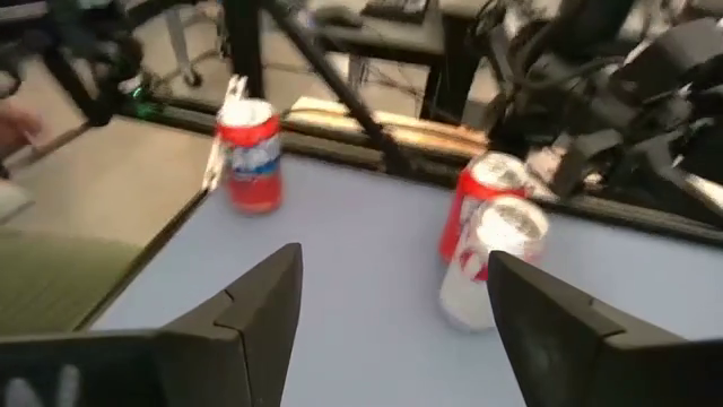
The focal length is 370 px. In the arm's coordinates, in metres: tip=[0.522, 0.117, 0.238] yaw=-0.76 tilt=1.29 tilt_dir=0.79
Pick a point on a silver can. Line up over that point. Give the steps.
Silver can: pixel (486, 239)
Where the gripper would land: below the picture
Offset right in the picture: about 0.093 m
Offset up in the picture: about 0.142 m
Picture right, in the arm's axes = (cos(yaw), sin(yaw)) = (cos(-0.76), sin(-0.76)) = (0.725, -0.689)
Picture up, in the arm's axes = (-sin(yaw), cos(yaw)) = (0.689, 0.725)
Move = offset right * picture right + offset up * picture up = 0.093 * (0.725, -0.689) + 0.142 * (0.689, 0.725) = (0.165, 0.039) m
Target = tip + move = (0.522, 0.117) + (0.165, 0.039) = (0.687, 0.156) m
Distance to move = sqrt(0.165^2 + 0.039^2) = 0.170 m
Lined up before the move (within 0.02 m)? 0.170 >= 0.02, so no
